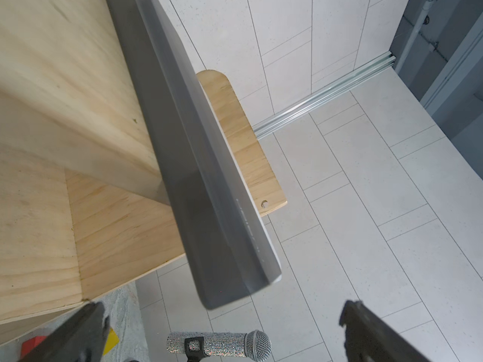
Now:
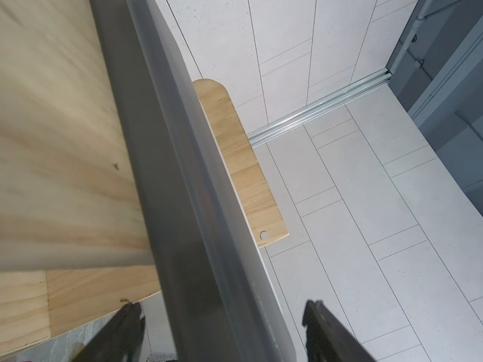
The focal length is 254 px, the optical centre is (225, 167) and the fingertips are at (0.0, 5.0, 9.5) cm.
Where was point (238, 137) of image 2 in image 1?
[239, 119]
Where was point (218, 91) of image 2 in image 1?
[220, 79]
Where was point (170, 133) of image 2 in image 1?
[173, 100]
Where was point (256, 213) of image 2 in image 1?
[257, 185]
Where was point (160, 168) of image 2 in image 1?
[167, 125]
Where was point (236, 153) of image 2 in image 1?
[237, 133]
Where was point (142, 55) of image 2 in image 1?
[150, 45]
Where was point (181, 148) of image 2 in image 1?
[182, 110]
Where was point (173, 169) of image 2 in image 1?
[176, 125]
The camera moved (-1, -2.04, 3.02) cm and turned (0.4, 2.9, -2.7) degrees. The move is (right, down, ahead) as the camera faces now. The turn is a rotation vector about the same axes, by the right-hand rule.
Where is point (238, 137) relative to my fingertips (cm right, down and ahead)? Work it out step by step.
Same point in image 1: (239, 119)
Lens distortion: small, but non-square pixels can throw off triangulation
Estimated depth ≈ 27.9 cm
Right of the camera ≈ 1.4 cm
Down from the camera ≈ -3.1 cm
From the fingertips = (right, down, depth) - fingertips = (1.4, -3.1, 27.9) - (0.0, 5.0, 9.5) = (1.4, -8.1, 18.4) cm
Between the fingers? no
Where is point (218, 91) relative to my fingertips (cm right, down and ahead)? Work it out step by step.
Same point in image 1: (220, 79)
Lens distortion: small, but non-square pixels can throw off triangulation
Estimated depth ≈ 30.1 cm
Right of the camera ≈ -0.9 cm
Down from the camera ≈ -8.5 cm
From the fingertips = (right, down, depth) - fingertips = (-0.9, -8.5, 30.1) - (0.0, 5.0, 9.5) = (-0.9, -13.5, 20.6) cm
Between the fingers? no
